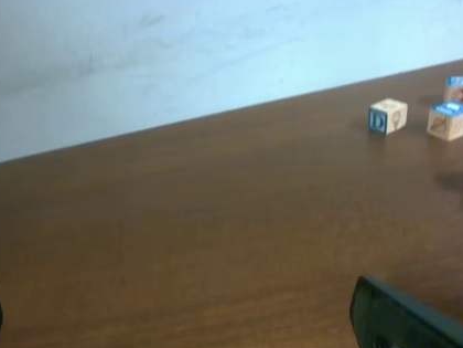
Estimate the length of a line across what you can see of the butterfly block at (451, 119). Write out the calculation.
Physical size ≈ 4.2 cm
Opposite edges: (451, 103), (451, 139)
Apparent size = 139 − 103 = 36 px
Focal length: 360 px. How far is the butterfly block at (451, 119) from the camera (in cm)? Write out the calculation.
Depth = focal length × physical size ÷ apparent size = 360 × 4.2 ÷ 36 = 42.0 cm
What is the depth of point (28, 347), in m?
0.301
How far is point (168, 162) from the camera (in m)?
0.518
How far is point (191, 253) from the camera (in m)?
0.350
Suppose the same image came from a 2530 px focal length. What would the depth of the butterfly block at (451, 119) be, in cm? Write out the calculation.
Depth = focal length × physical size ÷ apparent size = 2530 × 4.2 ÷ 36 = 295.2 cm
